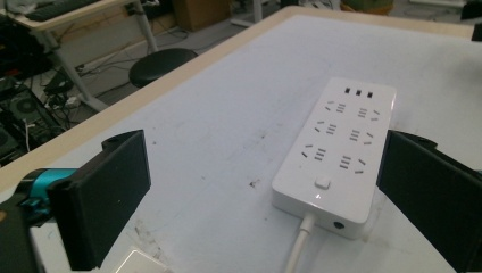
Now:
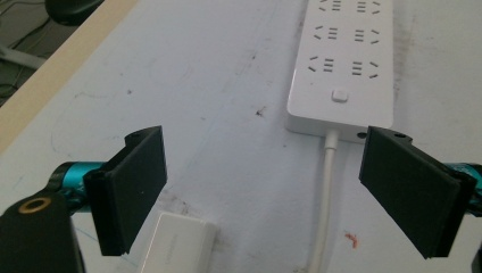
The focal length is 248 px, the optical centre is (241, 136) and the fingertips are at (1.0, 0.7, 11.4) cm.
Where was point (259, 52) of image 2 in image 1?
[269, 134]
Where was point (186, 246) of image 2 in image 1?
out of view
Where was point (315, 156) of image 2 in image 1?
[291, 236]
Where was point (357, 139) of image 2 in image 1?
[334, 228]
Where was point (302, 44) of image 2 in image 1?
[302, 133]
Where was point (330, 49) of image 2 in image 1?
[325, 141]
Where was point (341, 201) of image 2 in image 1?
out of view
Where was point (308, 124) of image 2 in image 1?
[289, 203]
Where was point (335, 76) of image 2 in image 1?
[323, 165]
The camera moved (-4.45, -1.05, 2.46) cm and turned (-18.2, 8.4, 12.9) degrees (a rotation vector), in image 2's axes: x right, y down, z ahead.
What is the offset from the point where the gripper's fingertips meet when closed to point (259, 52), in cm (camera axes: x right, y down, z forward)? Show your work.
Same point in image 1: (269, 134)
Lens distortion: small
With the camera's turn undone = (269, 134) rotated by (18.2, -8.4, -12.9) degrees = (223, 51)
Shift in x = 223 - 259 = -36 px
Pixels from centre = 223 - 241 = -18 px
Depth = (focal length * move right - pixels from centre * move ahead) / shift = (248 * (-4.45) - (-18) * 2.46) / (-36) = (-1103.6 - (-44.28)) / (-36) = -1059.32 / (-36) = 29.4 cm
Right of the camera = (x - centre x) * depth / focal length = (259 - 241) * 29.4 / 248 = 2.1 cm
Down from the camera = (y - centre y) * depth / focal length = (52 - 136) * 29.4 / 248 = -10.0 cm
From the fingertips = (right, down, depth) - fingertips = (2.1, -10.0, 29.4) - (1.0, 0.7, 11.4) = (1.1, -10.7, 18.0) cm
Would closing now pinch that exact spot? no
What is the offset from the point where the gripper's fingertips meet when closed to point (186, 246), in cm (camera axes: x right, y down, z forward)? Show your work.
Same point in image 1: out of view, so can't triangulate
Estimated depth ~ 18.0 cm
Right of the camera = (x - centre x) * depth / focal length = (186 - 241) * 18.0 / 248 = -4.0 cm
Down from the camera = (y - centre y) * depth / focal length = (246 - 136) * 18.0 / 248 = 8.0 cm
From the fingertips = (right, down, depth) - fingertips = (-4.0, 8.0, 18.0) - (1.0, 0.7, 11.4) = (-5.0, 7.3, 6.6) cm
Would closing now pinch that exact spot? no
